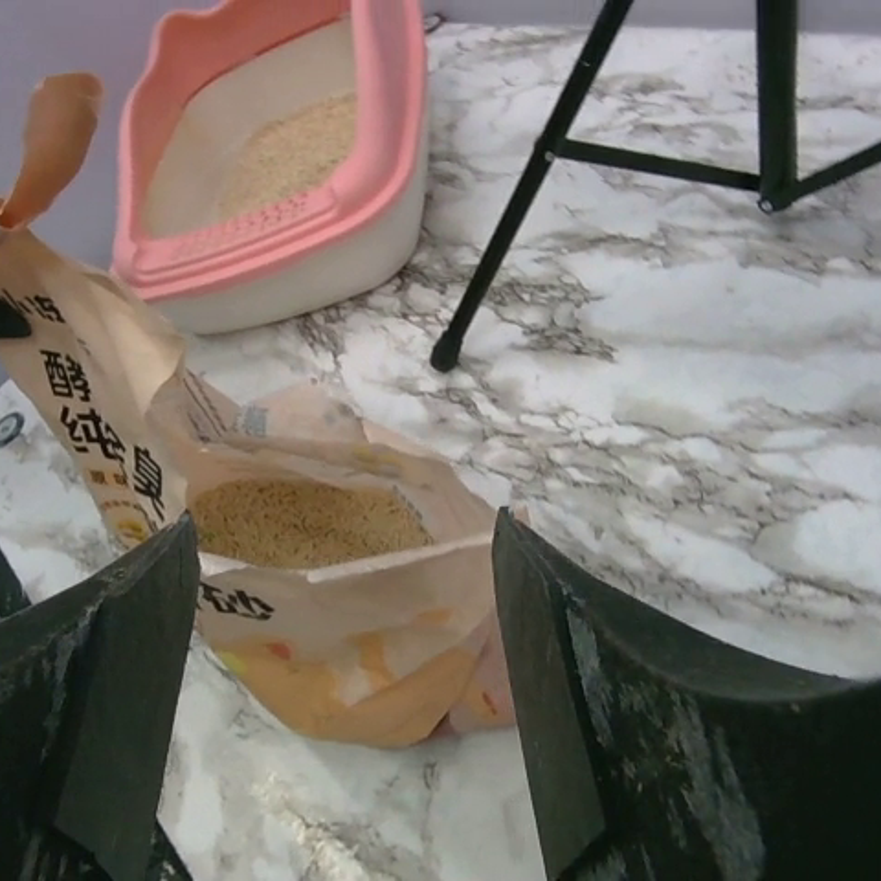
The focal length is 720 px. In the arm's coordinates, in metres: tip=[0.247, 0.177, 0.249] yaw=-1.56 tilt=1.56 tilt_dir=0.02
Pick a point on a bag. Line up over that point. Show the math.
Bag: pixel (375, 650)
Going straight down, the gripper lands at: (571, 798)
Offset right in the picture ≈ -0.050 m
Offset up in the picture ≈ 0.037 m
Picture right, in the arm's axes = (cos(yaw), sin(yaw)) = (cos(-1.56), sin(-1.56)) = (0.011, -1.000)
Picture up, in the arm's axes = (-sin(yaw), cos(yaw)) = (1.000, 0.011)
Move = offset right * picture right + offset up * picture up = -0.050 * (0.011, -1.000) + 0.037 * (1.000, 0.011) = (0.036, 0.050) m
Target = tip + move = (0.247, 0.177) + (0.036, 0.050) = (0.283, 0.227) m
Distance to move = sqrt(0.036^2 + 0.050^2) = 0.062 m
Lined up before moving (within 0.02 m)? 0.062 >= 0.02, so no
